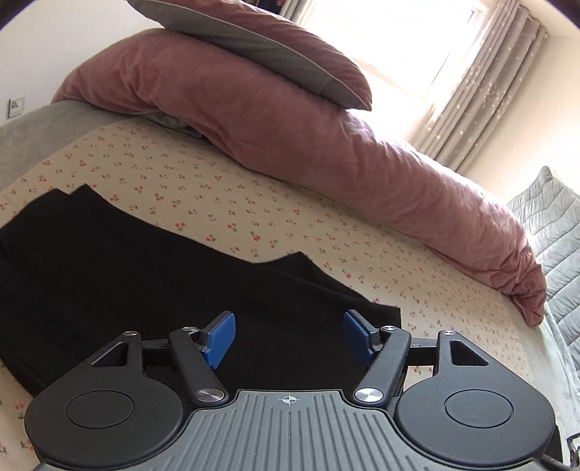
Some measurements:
(1) For my depth test, please say which of the spot at (388, 95) and the bed seen at (232, 203) is the farther object.
Solution: spot at (388, 95)
(2) If I'm looking through this camera, how far away is the spot at (137, 212) in cm? Number only.
Solution: 31.8
(3) How far into the scene is the pillow seen at (254, 40), counting from the camera in cm? Number only.
Solution: 44.4
